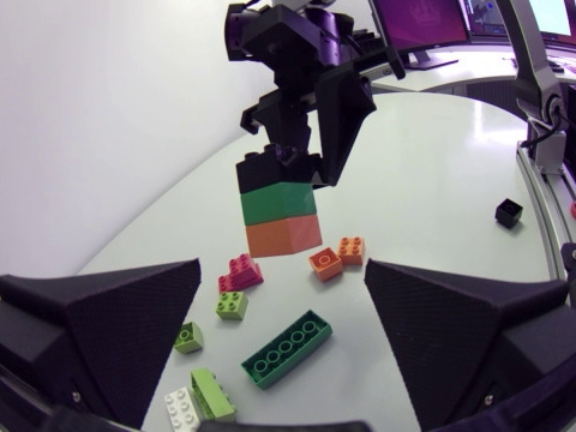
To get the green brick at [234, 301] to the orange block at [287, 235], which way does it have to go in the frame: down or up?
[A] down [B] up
B
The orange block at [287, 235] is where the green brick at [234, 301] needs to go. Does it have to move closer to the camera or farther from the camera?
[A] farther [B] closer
B
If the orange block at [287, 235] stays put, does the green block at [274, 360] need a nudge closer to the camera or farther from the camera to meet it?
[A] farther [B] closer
B
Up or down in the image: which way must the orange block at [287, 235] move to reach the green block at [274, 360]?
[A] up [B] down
B
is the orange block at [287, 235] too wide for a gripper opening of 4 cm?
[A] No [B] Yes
A
